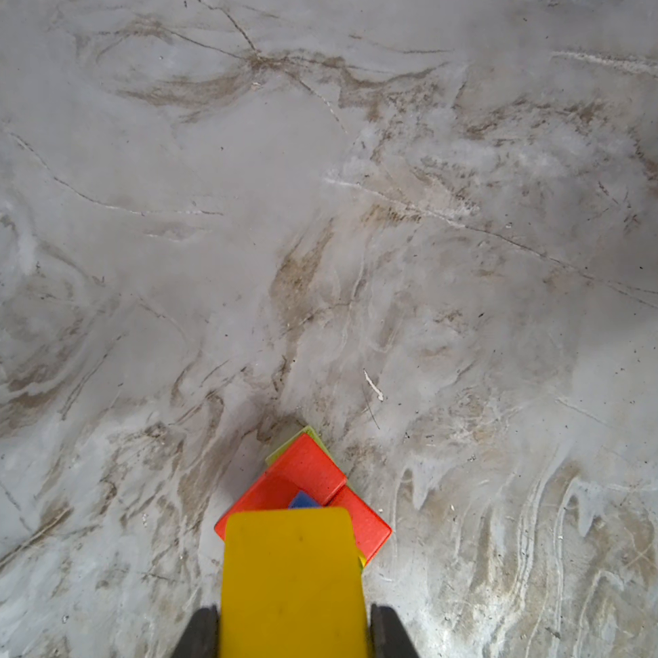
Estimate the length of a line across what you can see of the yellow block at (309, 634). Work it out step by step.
Physical size ≈ 2.8 cm
Opposite edges: (219, 635), (366, 634)
Size in pixels = sqrt((366 - 219)^2 + (635 - 634)^2) = 147 px
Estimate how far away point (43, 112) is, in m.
0.271
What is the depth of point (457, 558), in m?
0.255
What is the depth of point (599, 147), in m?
0.276
